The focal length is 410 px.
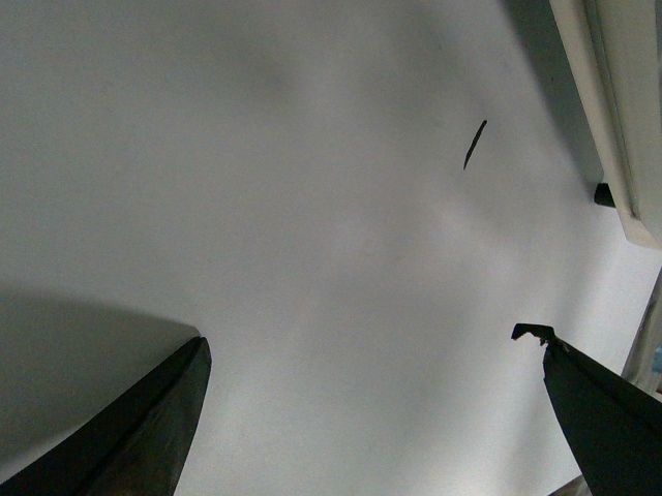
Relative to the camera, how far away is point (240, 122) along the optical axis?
0.315 feet

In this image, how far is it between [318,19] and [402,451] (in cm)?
17.7

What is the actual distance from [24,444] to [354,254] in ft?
0.308

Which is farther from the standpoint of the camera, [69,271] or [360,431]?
[360,431]

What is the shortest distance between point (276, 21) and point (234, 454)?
11.4 cm

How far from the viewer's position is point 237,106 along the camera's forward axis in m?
0.095

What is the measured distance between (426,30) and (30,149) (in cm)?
11.7

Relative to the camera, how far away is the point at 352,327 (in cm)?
14.2

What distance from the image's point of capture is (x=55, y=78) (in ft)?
0.235

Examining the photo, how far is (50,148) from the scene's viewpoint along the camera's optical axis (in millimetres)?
73

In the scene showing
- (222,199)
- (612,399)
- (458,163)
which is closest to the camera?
(612,399)

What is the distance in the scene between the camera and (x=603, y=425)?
0.257 feet

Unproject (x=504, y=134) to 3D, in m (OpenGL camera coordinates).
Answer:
(0.079, 0.054, -0.186)

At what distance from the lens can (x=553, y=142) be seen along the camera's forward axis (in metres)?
0.231

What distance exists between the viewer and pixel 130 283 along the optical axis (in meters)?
0.088

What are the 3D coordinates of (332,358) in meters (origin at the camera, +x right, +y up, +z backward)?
(0.001, -0.035, -0.138)

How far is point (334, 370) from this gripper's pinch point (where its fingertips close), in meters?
0.043

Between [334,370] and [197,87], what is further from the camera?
[334,370]

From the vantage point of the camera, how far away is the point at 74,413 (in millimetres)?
86

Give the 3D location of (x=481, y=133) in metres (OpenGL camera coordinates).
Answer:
(0.063, 0.050, -0.171)

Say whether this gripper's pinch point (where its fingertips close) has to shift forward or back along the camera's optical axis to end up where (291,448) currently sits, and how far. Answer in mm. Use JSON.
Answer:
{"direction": "forward", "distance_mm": 31}

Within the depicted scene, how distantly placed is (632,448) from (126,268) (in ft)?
0.336

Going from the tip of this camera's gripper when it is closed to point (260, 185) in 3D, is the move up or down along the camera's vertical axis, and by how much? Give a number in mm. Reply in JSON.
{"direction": "up", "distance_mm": 39}

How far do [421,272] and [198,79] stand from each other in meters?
0.111

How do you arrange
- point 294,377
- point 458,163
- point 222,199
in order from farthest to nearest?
point 458,163 → point 294,377 → point 222,199

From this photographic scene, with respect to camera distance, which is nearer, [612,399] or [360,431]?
[612,399]

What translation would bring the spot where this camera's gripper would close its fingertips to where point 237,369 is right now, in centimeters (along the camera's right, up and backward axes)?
(-3.4, -1.0, -0.9)
